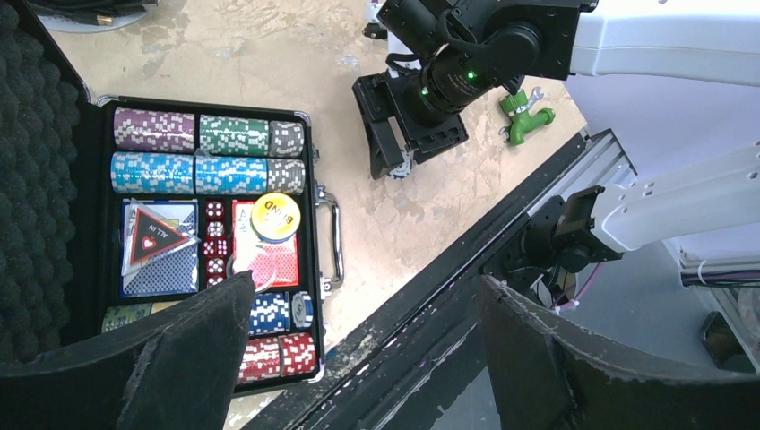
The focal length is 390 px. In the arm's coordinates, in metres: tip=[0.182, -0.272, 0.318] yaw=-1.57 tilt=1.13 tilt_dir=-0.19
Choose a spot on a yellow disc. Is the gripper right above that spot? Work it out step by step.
Yellow disc: at (275, 212)
Spot straight below the gripper: (278, 302)
Error right in the image ~ -0.010 m
Error up in the image ~ 0.092 m
Image right, in the arm's axes = (cos(yaw), sin(yaw)) = (cos(-1.57), sin(-1.57)) = (0.001, -1.000)
Image up, in the arm's axes = (-sin(yaw), cos(yaw)) = (1.000, 0.001)
Move = error right * image right + error up * image up = -0.010 * (0.001, -1.000) + 0.092 * (1.000, 0.001) = (0.092, 0.010) m
Goal = tip + move = (0.182, -0.272) + (0.092, 0.010) = (0.274, -0.262) m
Length of the move = sqrt(0.092**2 + 0.010**2) = 0.093 m
Lined up (within 0.02 m)? 0.093 >= 0.02, so no
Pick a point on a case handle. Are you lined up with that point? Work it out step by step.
Case handle: at (325, 199)
Spot straight below the gripper: (278, 302)
Error right in the image ~ 0.048 m
Error up in the image ~ 0.120 m
Image right, in the arm's axes = (cos(yaw), sin(yaw)) = (cos(-1.57), sin(-1.57)) = (0.001, -1.000)
Image up, in the arm's axes = (-sin(yaw), cos(yaw)) = (1.000, 0.001)
Move = error right * image right + error up * image up = 0.048 * (0.001, -1.000) + 0.120 * (1.000, 0.001) = (0.120, -0.048) m
Goal = tip + move = (0.182, -0.272) + (0.120, -0.048) = (0.302, -0.320) m
Length of the move = sqrt(0.120**2 + (-0.048)**2) = 0.129 m
Lined up (within 0.02 m)? 0.129 >= 0.02, so no
